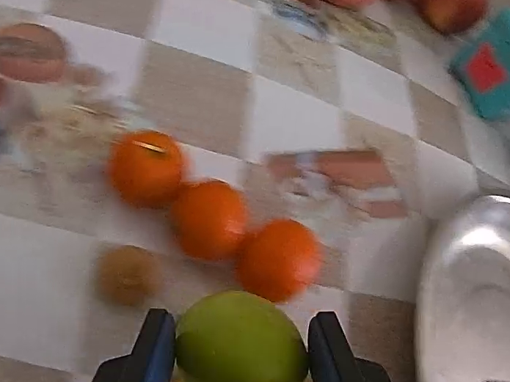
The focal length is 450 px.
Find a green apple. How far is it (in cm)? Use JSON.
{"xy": [241, 364], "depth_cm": 10.7}
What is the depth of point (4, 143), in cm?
19.6
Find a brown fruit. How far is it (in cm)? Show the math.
Location: (125, 274)
Edges: (95, 270), (161, 284)
Apparent span = √((161 - 95)² + (284 - 270)²) = 67 px
True span ≈ 2.8 cm
Depth = focal length · true span / apparent span = 450 · 2.8 / 67 = 18.8 cm
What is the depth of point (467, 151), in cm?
33.7
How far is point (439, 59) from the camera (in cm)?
38.3
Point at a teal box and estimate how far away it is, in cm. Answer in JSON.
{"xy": [505, 72], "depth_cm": 33.1}
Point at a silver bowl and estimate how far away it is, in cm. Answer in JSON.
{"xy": [499, 317], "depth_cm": 28.2}
